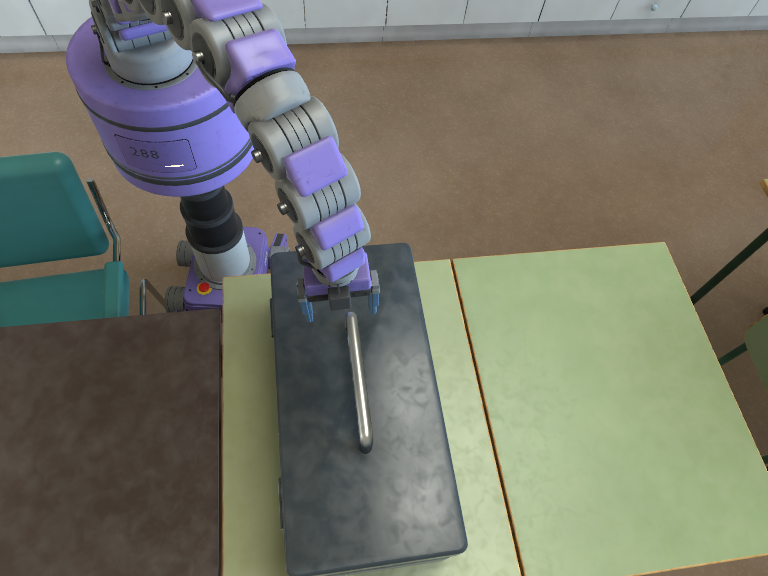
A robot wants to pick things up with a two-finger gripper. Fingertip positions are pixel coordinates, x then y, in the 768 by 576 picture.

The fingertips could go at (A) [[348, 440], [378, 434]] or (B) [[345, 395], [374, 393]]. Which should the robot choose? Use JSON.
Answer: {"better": "B", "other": "off_balance"}

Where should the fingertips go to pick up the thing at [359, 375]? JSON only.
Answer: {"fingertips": [[346, 381], [370, 378]]}

